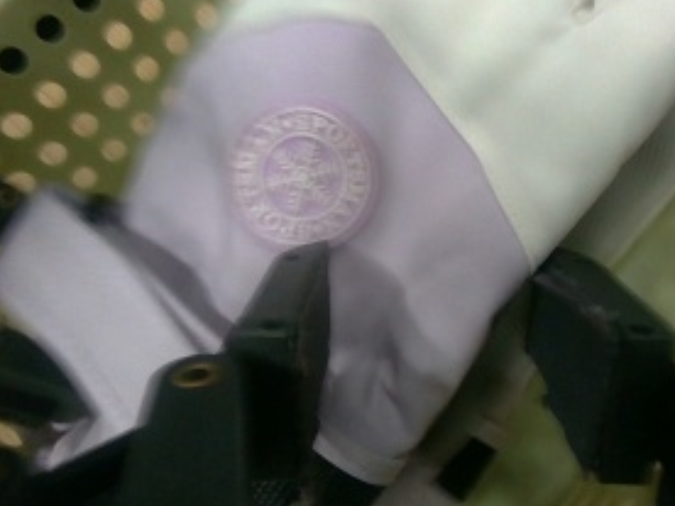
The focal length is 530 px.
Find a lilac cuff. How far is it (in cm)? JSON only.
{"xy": [350, 191], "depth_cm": 9.8}
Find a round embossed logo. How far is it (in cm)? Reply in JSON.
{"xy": [304, 177], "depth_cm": 9.8}
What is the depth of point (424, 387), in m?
0.096
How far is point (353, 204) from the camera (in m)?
0.099
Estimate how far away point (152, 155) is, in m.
0.107
